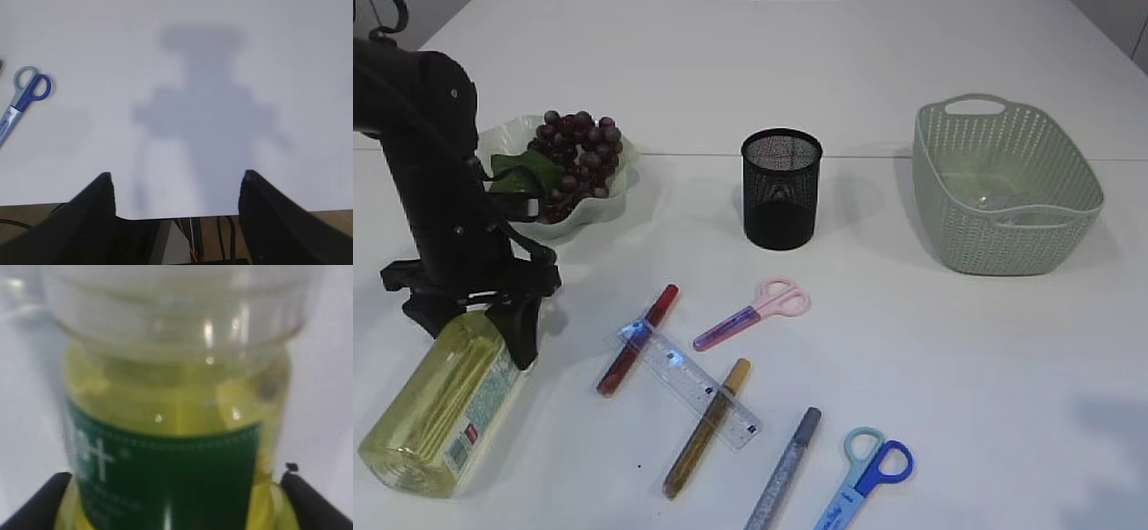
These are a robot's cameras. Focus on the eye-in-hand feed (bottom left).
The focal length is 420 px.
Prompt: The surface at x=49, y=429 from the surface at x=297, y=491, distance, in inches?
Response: Roughly 2.7 inches

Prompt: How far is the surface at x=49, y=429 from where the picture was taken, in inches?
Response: Roughly 4.7 inches

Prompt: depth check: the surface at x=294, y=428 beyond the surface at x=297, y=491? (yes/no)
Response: Yes

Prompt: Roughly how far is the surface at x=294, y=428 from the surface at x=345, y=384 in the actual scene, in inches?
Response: Roughly 0.8 inches

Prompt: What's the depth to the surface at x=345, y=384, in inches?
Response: Roughly 4.8 inches

